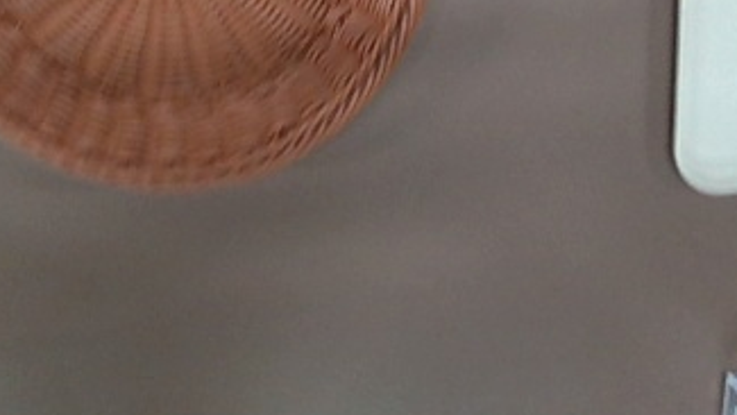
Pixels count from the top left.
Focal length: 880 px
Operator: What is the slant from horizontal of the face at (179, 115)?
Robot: 42°.
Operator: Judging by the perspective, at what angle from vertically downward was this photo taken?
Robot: 24°.
